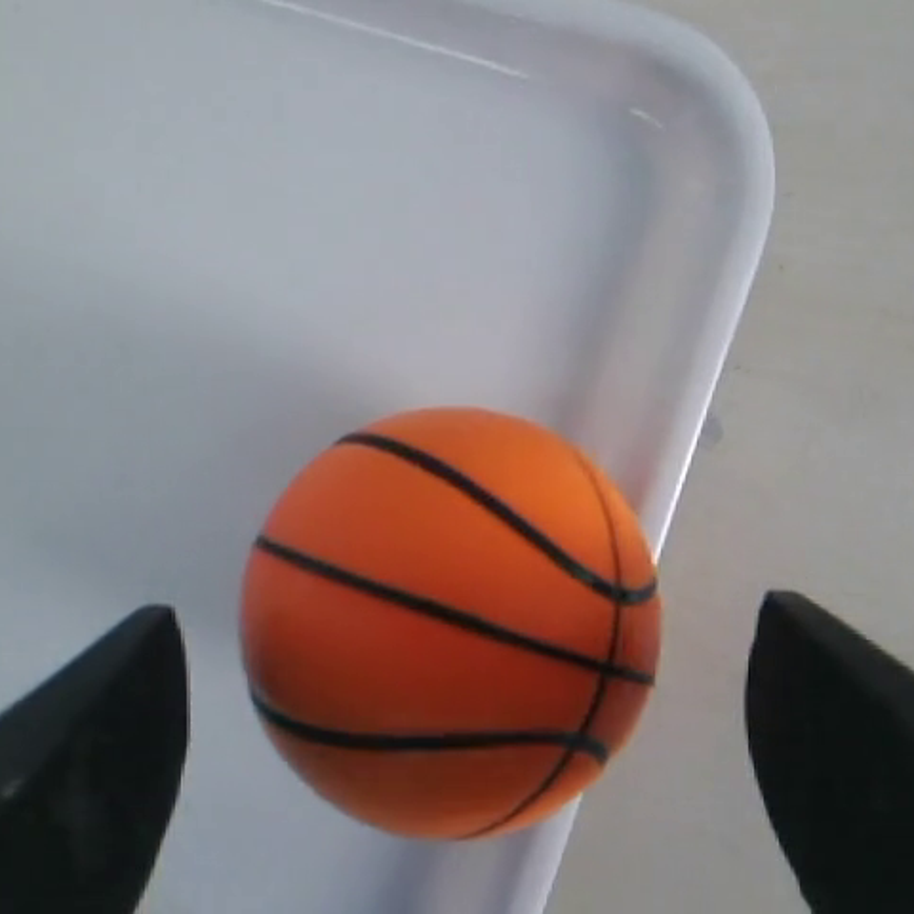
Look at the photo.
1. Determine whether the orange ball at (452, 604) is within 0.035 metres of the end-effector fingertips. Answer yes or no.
Yes
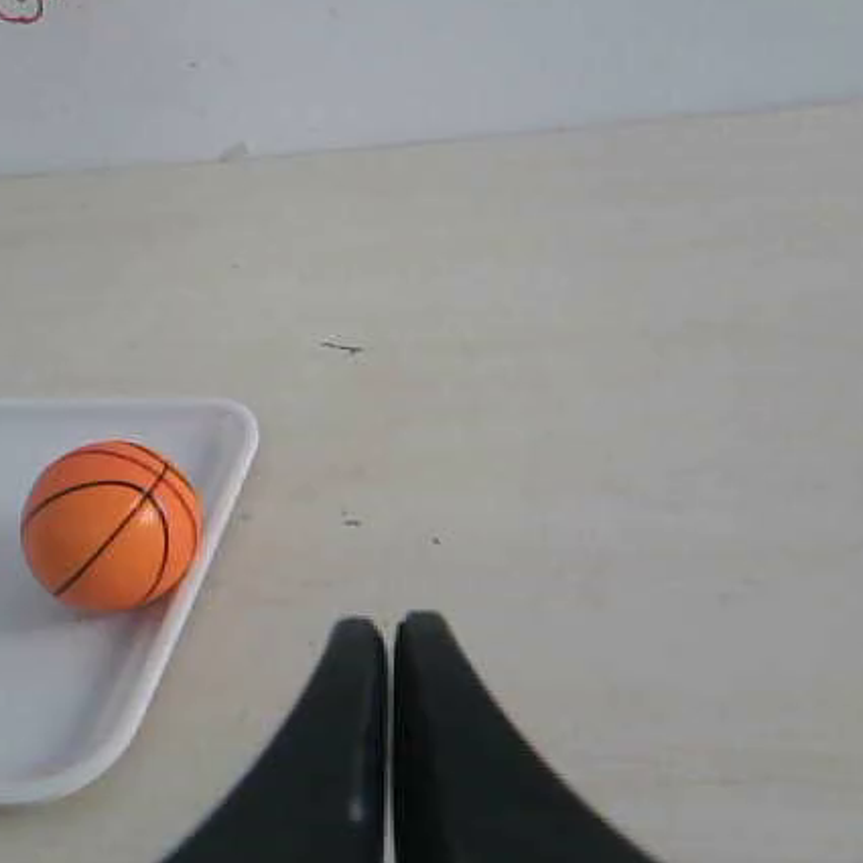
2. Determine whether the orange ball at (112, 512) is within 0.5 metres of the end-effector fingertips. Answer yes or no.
Yes
